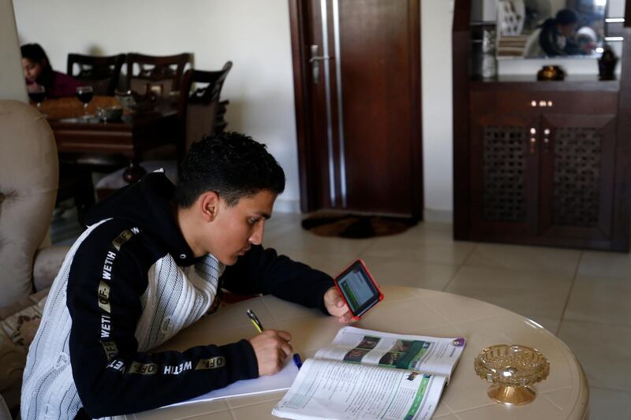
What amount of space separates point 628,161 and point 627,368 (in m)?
1.29

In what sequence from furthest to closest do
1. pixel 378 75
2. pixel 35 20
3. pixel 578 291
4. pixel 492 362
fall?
pixel 35 20
pixel 378 75
pixel 578 291
pixel 492 362

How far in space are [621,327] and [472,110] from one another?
52.9 inches

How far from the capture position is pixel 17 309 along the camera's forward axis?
184 centimetres

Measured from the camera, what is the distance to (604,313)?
286 cm

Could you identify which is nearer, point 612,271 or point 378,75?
point 612,271

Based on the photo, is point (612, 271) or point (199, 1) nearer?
point (612, 271)

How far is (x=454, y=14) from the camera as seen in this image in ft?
11.7

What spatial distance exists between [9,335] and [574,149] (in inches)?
107

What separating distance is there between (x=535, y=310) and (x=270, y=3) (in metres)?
2.47

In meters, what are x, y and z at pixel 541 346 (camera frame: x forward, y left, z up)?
(1.41, -0.45, -0.27)

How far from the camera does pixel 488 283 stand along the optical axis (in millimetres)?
3236

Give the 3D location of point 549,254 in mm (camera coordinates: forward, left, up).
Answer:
(3547, -1165, -224)

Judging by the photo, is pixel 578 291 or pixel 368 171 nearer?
pixel 578 291

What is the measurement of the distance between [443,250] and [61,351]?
102 inches

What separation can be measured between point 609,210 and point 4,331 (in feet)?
9.21

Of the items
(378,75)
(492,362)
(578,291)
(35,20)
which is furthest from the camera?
(35,20)

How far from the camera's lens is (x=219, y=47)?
4.55 metres

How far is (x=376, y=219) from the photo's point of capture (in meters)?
4.30

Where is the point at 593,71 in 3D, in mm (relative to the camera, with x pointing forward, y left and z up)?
(3713, -1450, 724)

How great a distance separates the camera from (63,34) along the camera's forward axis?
508cm

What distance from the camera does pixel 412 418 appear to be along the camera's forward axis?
117 cm

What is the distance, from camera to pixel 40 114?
6.67 ft
